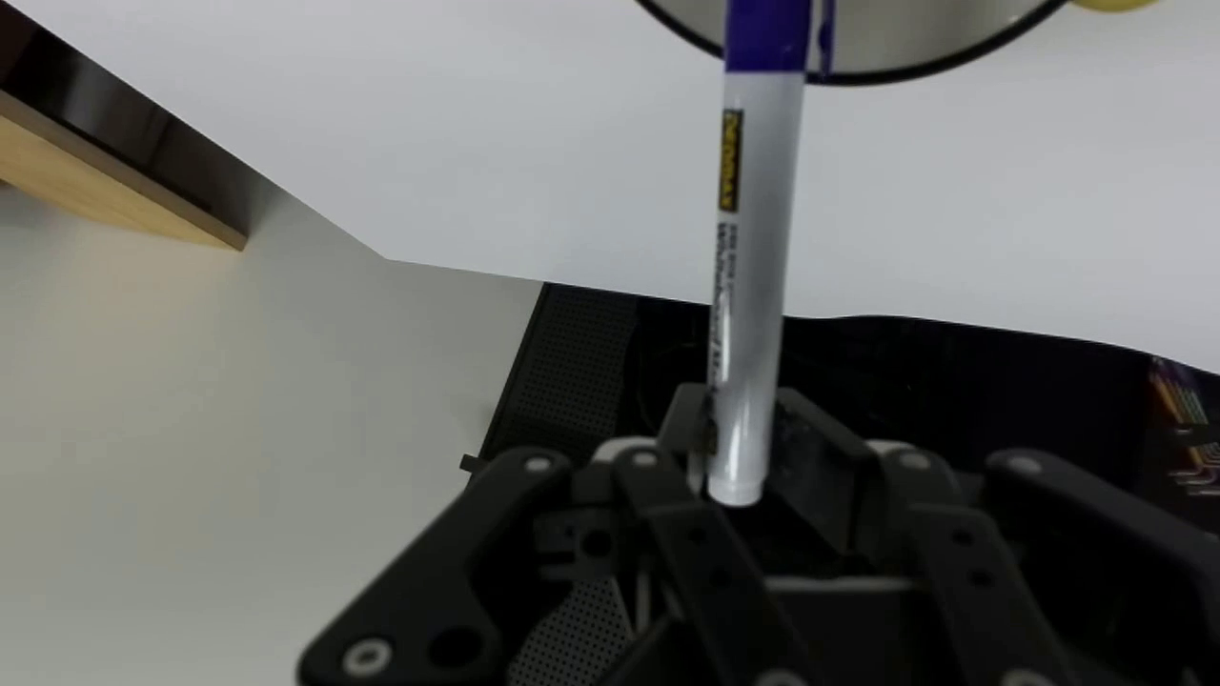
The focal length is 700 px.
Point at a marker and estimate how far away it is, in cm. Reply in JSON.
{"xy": [754, 256], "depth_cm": 14.1}
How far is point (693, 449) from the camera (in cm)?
12.9
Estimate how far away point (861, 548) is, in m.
0.104
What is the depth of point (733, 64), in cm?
12.9
